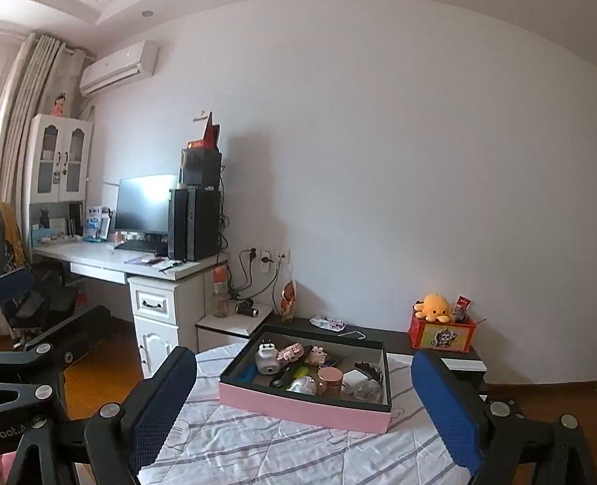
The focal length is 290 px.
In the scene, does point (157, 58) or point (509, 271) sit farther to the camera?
point (157, 58)

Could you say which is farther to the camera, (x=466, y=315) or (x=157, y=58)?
(x=157, y=58)

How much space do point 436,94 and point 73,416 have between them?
260.5 cm

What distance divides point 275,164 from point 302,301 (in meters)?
0.784

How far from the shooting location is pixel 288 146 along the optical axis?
155.2 centimetres

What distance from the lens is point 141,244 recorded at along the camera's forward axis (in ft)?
5.438

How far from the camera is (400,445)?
32.7cm

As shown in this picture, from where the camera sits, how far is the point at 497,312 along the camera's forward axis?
1.358 meters

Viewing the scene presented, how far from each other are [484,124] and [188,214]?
5.552 ft

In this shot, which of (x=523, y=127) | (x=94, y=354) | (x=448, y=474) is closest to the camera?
(x=448, y=474)

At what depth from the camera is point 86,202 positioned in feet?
6.422

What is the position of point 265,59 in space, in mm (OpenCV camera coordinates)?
(-207, -1158, 1544)

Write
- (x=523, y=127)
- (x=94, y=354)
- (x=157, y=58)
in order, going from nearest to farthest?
(x=523, y=127) → (x=94, y=354) → (x=157, y=58)

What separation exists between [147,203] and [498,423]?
1854 millimetres

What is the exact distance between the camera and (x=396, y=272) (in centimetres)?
147.8

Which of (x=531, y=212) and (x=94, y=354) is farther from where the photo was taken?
(x=94, y=354)

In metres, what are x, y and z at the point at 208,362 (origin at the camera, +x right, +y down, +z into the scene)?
(-0.187, 0.242, 0.533)

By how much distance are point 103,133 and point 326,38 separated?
185.5 centimetres

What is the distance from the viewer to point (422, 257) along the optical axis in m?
1.442

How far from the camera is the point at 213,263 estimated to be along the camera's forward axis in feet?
4.880

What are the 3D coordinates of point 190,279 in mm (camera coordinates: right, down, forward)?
(-507, 167, 1274)

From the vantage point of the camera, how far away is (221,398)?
0.413 meters

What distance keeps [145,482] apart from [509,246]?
180.0 centimetres
